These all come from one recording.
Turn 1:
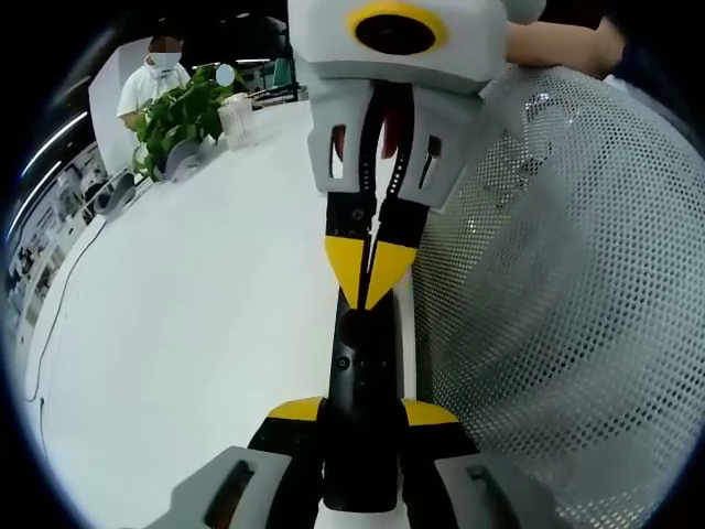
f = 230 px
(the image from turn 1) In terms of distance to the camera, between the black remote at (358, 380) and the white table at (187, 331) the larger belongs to the white table.
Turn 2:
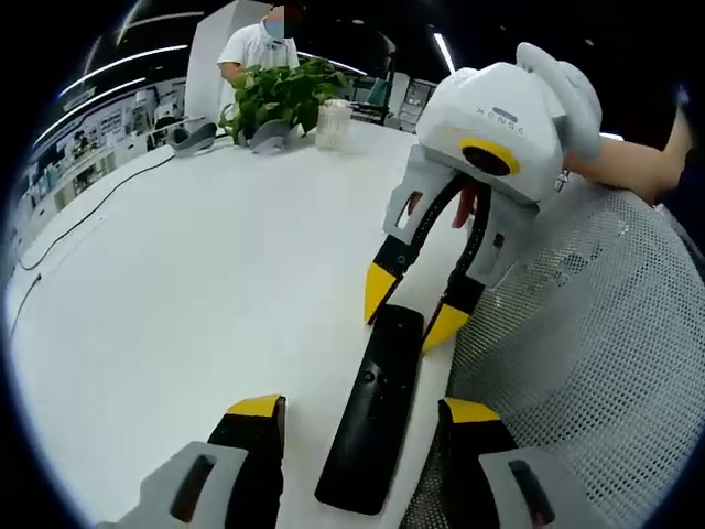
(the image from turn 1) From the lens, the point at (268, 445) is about six centimetres away.
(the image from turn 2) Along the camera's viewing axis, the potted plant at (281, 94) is forty-two centimetres out.
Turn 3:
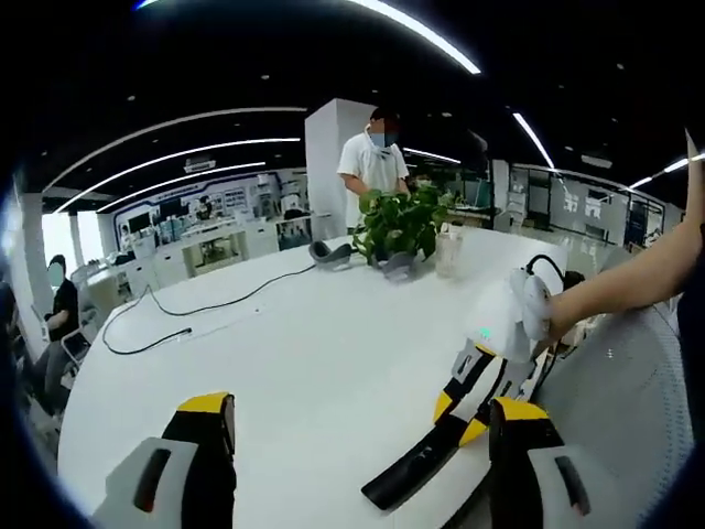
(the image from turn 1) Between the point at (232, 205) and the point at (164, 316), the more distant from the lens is the point at (232, 205).
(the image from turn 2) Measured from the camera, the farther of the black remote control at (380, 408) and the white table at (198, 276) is the white table.
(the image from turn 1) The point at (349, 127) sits ten centimetres from the camera.
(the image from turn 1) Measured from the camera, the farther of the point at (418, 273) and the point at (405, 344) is the point at (418, 273).
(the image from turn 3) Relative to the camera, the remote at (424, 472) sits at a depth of nineteen centimetres.
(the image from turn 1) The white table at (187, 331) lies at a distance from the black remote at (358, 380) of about fifteen centimetres.
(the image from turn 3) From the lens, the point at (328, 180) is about two hundred ninety-five centimetres away.
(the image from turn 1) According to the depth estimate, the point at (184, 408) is twelve centimetres from the camera.
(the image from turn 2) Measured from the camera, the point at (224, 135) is fifty-six centimetres away.
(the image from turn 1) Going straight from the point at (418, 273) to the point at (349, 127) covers thirteen centimetres.
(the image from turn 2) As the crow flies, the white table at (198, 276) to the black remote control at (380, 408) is nineteen centimetres.
